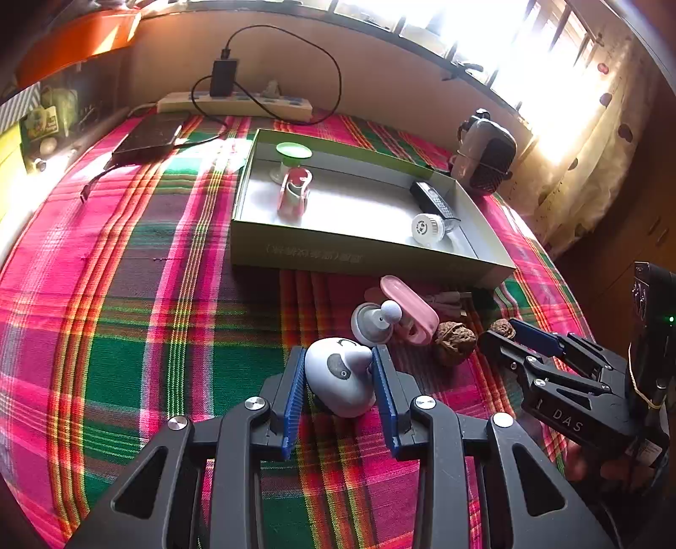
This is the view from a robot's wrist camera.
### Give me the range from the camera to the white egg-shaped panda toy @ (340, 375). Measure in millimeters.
About 108 mm

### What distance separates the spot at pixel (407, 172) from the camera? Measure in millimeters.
About 269 mm

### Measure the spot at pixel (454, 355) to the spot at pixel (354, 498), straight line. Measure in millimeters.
About 98 mm

